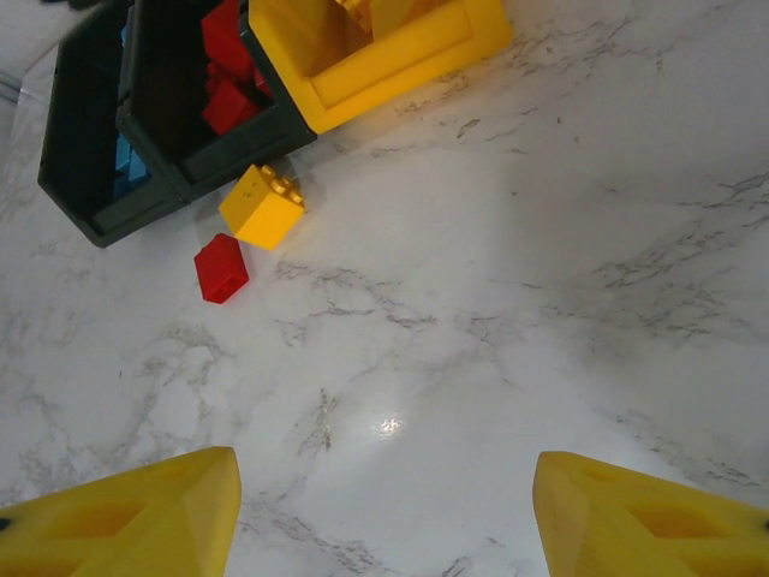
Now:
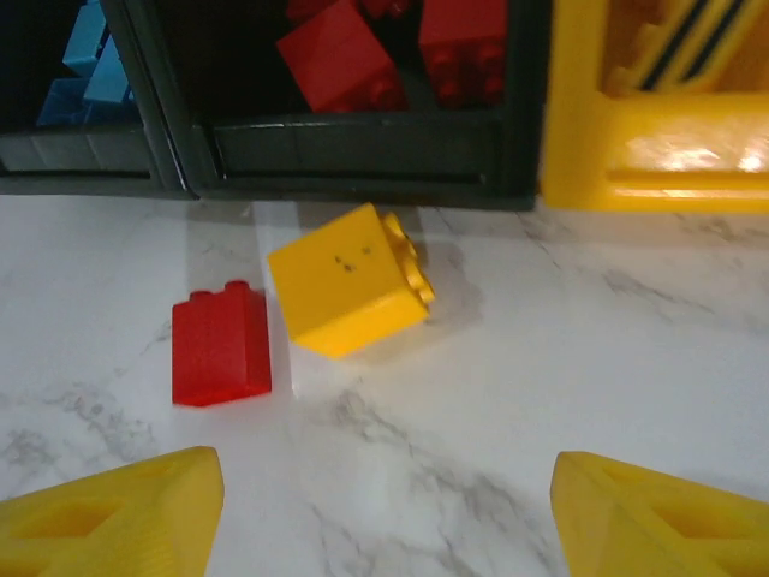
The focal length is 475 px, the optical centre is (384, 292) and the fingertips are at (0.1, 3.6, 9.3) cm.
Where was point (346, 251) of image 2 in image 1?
[246, 188]
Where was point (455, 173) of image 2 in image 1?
[278, 135]
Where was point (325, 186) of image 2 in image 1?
[234, 167]
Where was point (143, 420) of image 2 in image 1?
[198, 324]
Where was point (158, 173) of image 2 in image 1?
[167, 198]
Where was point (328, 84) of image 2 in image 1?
[225, 122]
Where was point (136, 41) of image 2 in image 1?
[140, 142]
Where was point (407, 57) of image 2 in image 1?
[254, 95]
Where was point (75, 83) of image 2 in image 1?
[124, 178]
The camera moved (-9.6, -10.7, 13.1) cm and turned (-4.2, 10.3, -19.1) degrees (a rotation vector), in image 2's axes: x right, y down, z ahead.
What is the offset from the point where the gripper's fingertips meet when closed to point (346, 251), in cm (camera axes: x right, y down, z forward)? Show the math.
Same point in image 1: (246, 188)
Lens distortion: small
Corrected for the turn = (246, 188) rotated by (4.2, -10.3, 19.1) degrees = (197, 85)
Parallax in y = 85 - 251 = -166 px
Pixels from centre = 85 - 292 = -207 px
Depth = (focal length * move down - pixels from centre * move ahead) / parallax = (475 * (-10.7) - (-207) * 13.1) / (-166) = (-5082.5 - (-2711.7)) / (-166) = -2370.8 / (-166) = 14.3 cm
Right of the camera = (x - centre x) * depth / focal length = (346 - 384) * 14.3 / 475 = -1.1 cm
Down from the camera = (y - centre y) * depth / focal length = (251 - 292) * 14.3 / 475 = -1.2 cm
Offset = (right, down, depth) - fingertips = (-1.1, -1.2, 14.3) - (0.1, 3.6, 9.3) = (-1.2, -4.8, 5.0) cm
Between the fingers? no
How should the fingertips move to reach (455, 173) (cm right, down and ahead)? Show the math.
Same point in image 1: (278, 135)
Lens distortion: small
Corrected for the turn = (278, 135) rotated by (4.2, -10.3, 19.1) degrees = (250, 44)
Parallax in x = 250 - 455 = -205 px
Pixels from centre = 250 - 384 = -134 px
Depth = (focal length * move right - pixels from centre * move ahead) / parallax = (475 * (-9.6) - (-134) * 13.1) / (-205) = (-4560 - (-1755.4)) / (-205) = -2804.6 / (-205) = 13.7 cm
Right of the camera = (x - centre x) * depth / focal length = (455 - 384) * 13.7 / 475 = 2.0 cm
Down from the camera = (y - centre y) * depth / focal length = (173 - 292) * 13.7 / 475 = -3.4 cm
Offset = (right, down, depth) - fingertips = (2.0, -3.4, 13.7) - (0.1, 3.6, 9.3) = (1.9, -7.0, 4.4) cm
Between the fingers? no
